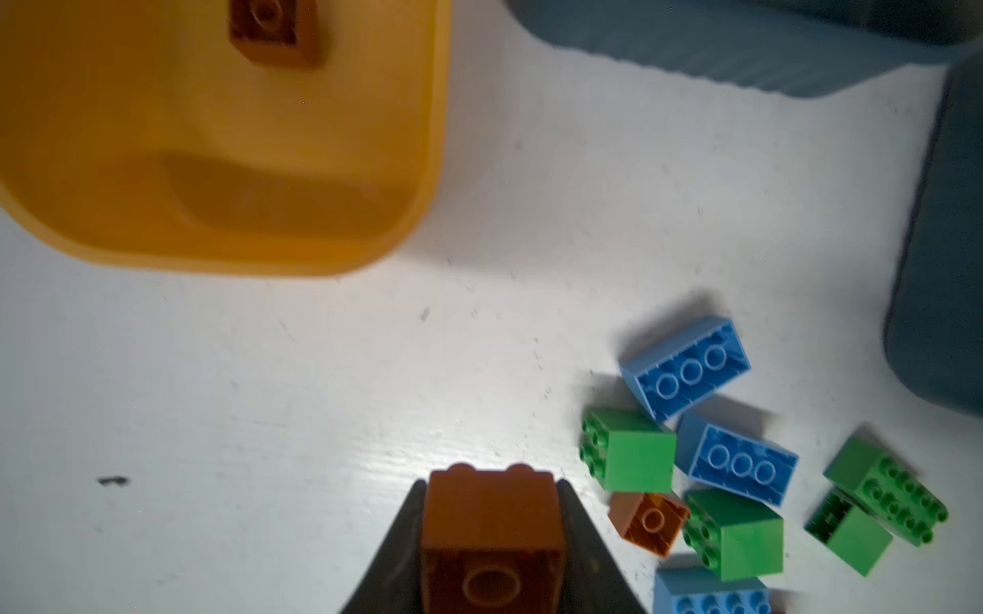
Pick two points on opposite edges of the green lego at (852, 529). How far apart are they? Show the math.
Actual span ≈ 3.2 cm
Edges: (834, 553), (866, 512)
Span in pixels = √((866 − 834)² + (553 − 512)²) = 52 px
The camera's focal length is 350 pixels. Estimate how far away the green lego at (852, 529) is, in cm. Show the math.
Distance from the camera = focal length × actual span ÷ span in pixels = 350 × 3.2 ÷ 52 = 21.5 cm
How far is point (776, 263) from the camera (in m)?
0.22
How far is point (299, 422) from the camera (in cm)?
19.9
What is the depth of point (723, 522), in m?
0.20
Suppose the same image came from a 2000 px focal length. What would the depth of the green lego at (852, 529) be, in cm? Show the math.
Distance from the camera = focal length × actual span ÷ span in pixels = 2000 × 3.2 ÷ 52 = 123.1 cm
